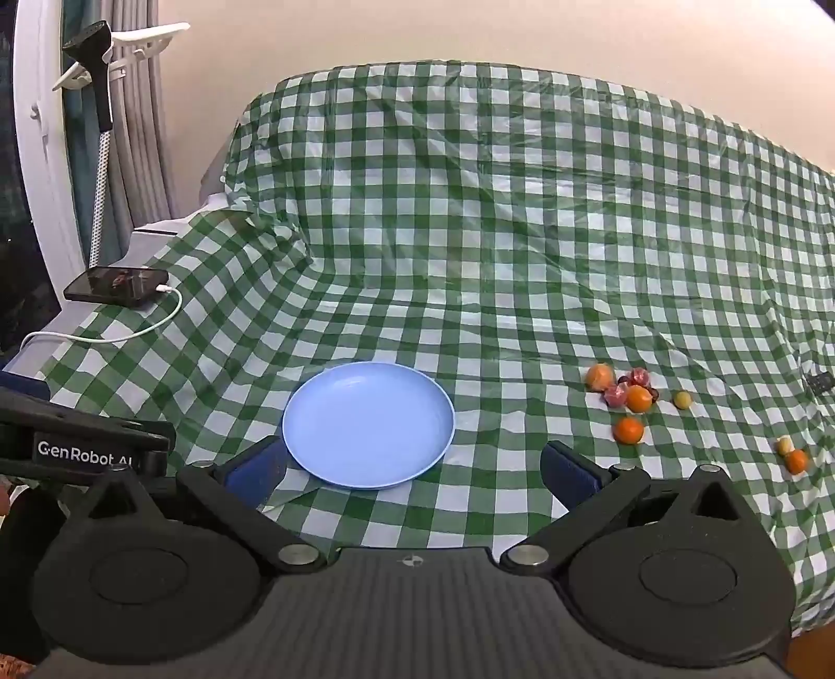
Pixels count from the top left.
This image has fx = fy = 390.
**Question:** Would a gripper starting at the left edge of the image have less or more risk of hitting the black phone than one at the right edge?
**Answer:** more

**Question:** If you cut the photo in half but wanted to keep the black phone, which half would you throw away, left or right?
**Answer:** right

